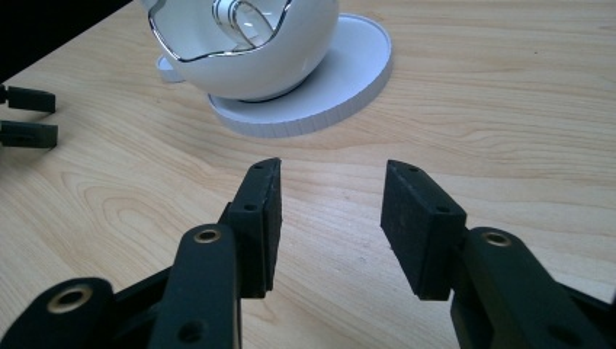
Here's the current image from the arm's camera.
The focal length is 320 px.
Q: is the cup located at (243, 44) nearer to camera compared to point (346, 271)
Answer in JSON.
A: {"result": false}
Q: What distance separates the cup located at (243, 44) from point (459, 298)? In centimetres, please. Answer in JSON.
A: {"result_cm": 17.8}
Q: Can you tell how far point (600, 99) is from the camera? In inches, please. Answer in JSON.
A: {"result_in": 7.7}
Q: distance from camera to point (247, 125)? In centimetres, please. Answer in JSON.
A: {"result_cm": 24.3}
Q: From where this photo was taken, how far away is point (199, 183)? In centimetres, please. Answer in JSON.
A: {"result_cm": 23.0}
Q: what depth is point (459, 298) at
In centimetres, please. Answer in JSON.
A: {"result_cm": 7.3}
